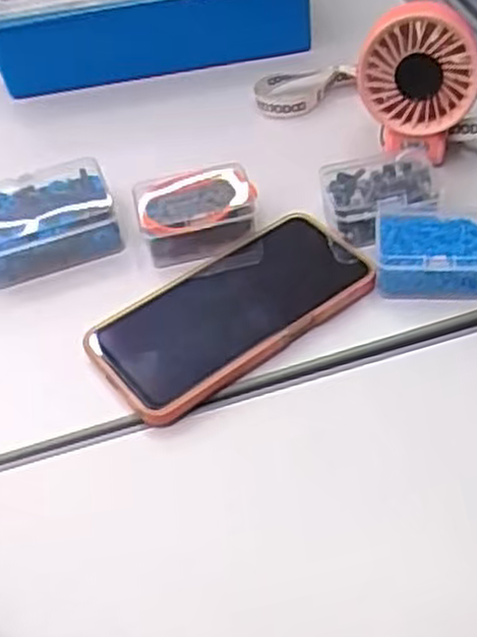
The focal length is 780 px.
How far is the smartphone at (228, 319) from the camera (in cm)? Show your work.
Edge pixels: (112, 388), (341, 238)
Physical size across the line of sight ≈ 16.6 cm
Size in the image = √((341 − 112)² + (388 − 238)²) = 274 px
Distance from the camera = focal length × physical size / size in the image = 780 × 16.6 / 274 = 47.3 cm
